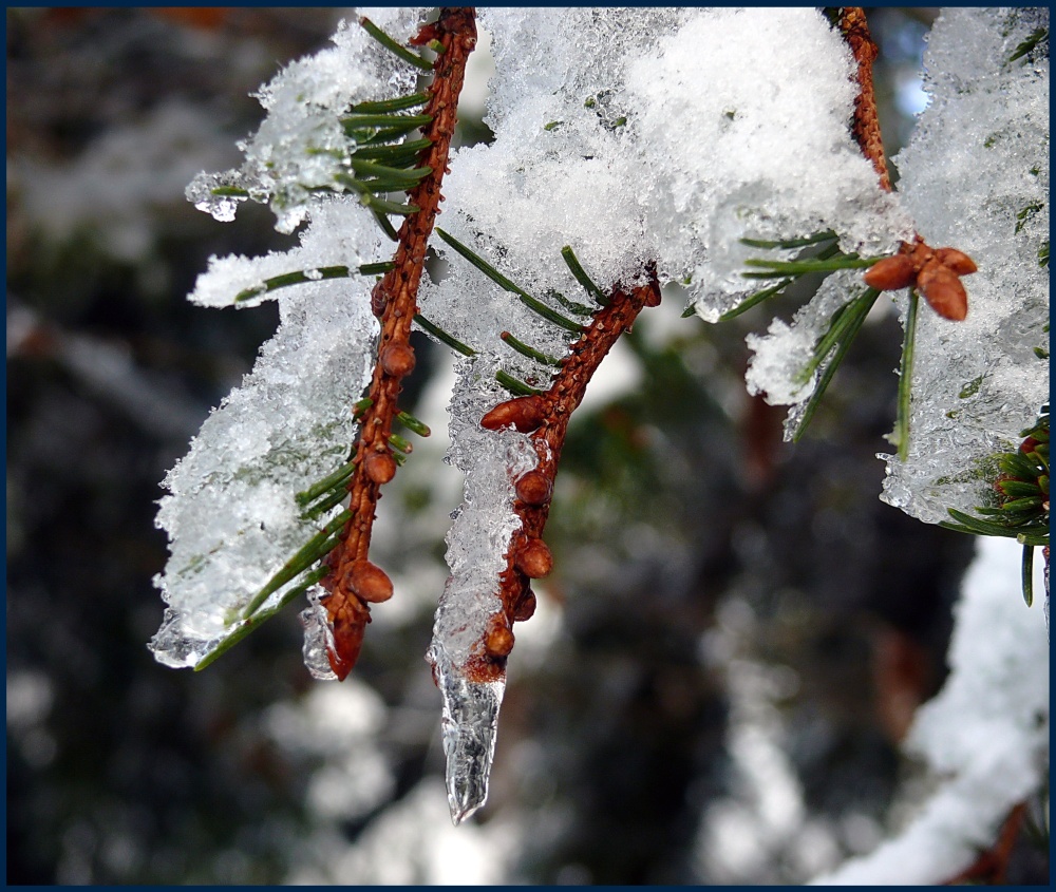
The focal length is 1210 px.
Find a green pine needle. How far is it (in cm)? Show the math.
Pixel: (310, 278)
Edge pixels: (234, 297), (391, 263)
Size in the image = √((391 - 234)² + (297 - 263)²) = 161 px
Actual size ≈ 1.5 cm
Depth = focal length · actual size / size in the image = 1210 · 1.5 / 161 = 11.3 cm
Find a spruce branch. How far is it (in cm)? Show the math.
Pixel: (395, 340)
Edge pixels: (342, 678), (453, 7)
Size in the image = √((453 - 342)² + (678 - 7)²) = 680 px
Actual size ≈ 6.4 cm
Depth = focal length · actual size / size in the image = 1210 · 6.4 / 680 = 11.4 cm
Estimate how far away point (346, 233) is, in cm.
12.4
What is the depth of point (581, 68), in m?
0.134
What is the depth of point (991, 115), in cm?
13.1
